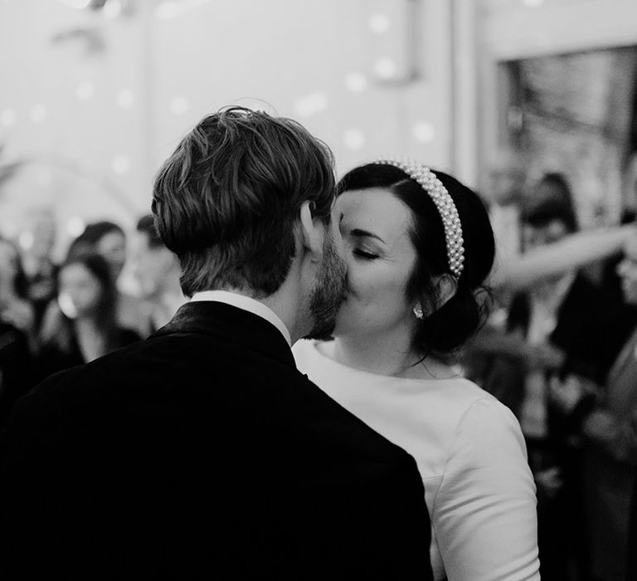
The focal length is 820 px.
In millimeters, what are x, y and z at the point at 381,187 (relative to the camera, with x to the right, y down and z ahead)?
(120, -198, 1575)

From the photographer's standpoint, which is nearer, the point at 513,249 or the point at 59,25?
the point at 513,249

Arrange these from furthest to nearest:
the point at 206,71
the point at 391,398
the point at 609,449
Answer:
the point at 206,71
the point at 609,449
the point at 391,398

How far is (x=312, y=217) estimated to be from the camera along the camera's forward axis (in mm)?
1205

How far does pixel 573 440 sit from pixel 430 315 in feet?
3.87

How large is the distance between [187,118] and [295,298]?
2748mm

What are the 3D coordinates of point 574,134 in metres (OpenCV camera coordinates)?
(0.80, -0.49, 2.57)

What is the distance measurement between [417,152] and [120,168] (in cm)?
174

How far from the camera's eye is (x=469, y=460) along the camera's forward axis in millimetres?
1386

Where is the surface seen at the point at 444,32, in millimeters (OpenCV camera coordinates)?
(439, -893, 2852)

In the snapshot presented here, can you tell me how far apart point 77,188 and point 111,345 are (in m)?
0.86

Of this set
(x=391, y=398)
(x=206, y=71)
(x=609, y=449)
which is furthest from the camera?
(x=206, y=71)

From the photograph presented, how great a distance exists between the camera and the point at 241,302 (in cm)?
111

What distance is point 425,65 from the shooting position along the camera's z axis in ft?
9.62

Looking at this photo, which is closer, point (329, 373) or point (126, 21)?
point (329, 373)

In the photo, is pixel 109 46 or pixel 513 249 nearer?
pixel 513 249

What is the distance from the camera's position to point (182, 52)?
3.77 m

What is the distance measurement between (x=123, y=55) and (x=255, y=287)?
10.6 feet

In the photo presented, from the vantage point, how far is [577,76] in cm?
258

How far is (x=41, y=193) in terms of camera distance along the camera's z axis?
4281 millimetres

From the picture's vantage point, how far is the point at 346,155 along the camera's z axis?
315cm

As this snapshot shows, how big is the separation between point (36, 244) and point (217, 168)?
131 inches

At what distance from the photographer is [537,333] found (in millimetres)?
2623
